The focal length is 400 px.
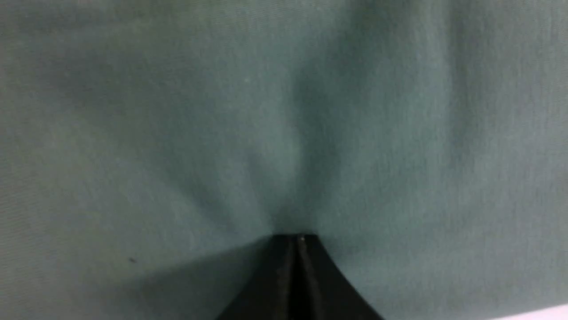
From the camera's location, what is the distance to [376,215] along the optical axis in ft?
0.360

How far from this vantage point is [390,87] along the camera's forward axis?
10.0cm

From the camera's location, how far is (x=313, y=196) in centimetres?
11.0

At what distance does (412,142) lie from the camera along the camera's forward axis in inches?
4.16

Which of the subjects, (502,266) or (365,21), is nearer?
(365,21)

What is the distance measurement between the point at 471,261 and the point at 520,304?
26 mm

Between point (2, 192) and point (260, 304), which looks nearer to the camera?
point (260, 304)

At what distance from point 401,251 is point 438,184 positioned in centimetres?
2.2

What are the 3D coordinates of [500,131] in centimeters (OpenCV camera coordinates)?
(5.6, -0.9, 10.6)

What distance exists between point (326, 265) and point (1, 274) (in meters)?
0.093

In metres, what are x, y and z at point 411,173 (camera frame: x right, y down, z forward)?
(0.034, 0.002, 0.108)

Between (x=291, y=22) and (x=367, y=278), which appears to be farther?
(x=367, y=278)

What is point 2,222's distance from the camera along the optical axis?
10.8 centimetres

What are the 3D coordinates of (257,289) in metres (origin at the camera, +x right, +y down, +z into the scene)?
(-0.006, 0.026, 0.084)

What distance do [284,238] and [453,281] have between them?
53 mm

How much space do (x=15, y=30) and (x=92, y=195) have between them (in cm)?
4.3

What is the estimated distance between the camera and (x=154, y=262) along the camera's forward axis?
11.6 cm

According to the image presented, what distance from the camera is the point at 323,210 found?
0.362ft

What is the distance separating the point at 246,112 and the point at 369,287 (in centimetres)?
6.3

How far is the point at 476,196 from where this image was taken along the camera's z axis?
0.367 feet

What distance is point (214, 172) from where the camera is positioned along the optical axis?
107 mm
